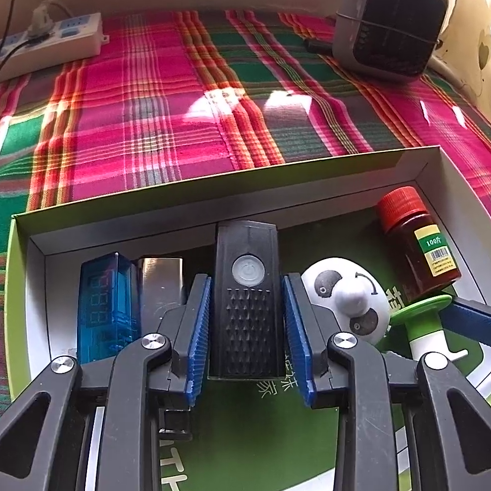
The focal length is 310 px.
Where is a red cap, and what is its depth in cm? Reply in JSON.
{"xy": [401, 206], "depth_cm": 14.3}
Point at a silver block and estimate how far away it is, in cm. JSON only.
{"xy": [161, 278], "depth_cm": 12.5}
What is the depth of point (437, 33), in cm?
23.9
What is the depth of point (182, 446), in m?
0.090
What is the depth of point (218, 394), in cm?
10.6
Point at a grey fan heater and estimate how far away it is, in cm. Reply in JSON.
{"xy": [389, 16], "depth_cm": 23.0}
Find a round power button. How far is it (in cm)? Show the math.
Location: (249, 270)
Edges: (233, 263), (263, 278)
Size in pixels = sqrt((263 - 233)**2 + (278 - 263)**2) = 34 px
Physical size ~ 1.3 cm
Depth = focal length * physical size / size in pixels = 310 * 1.3 / 34 = 11.9 cm
